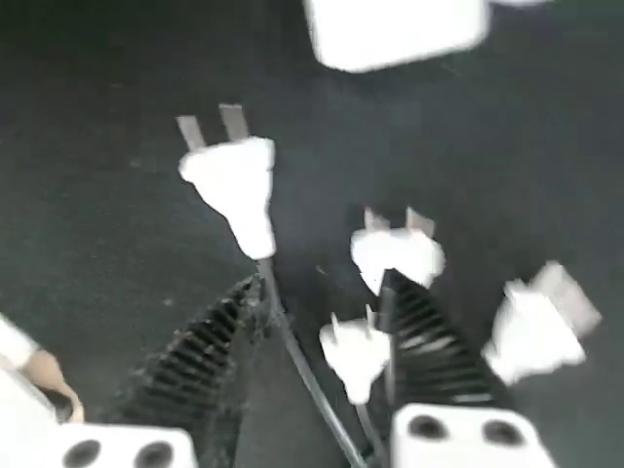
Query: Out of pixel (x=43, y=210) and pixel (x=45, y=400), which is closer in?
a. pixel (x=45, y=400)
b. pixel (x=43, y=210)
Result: b
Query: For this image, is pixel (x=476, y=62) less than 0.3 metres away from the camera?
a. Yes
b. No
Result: a
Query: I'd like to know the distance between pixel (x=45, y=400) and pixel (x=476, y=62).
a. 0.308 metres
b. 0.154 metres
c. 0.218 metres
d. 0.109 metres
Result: c
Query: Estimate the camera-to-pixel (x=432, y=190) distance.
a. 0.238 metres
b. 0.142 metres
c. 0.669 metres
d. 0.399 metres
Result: b
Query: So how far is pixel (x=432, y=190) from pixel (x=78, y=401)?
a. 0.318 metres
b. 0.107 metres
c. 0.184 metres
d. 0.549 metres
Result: c
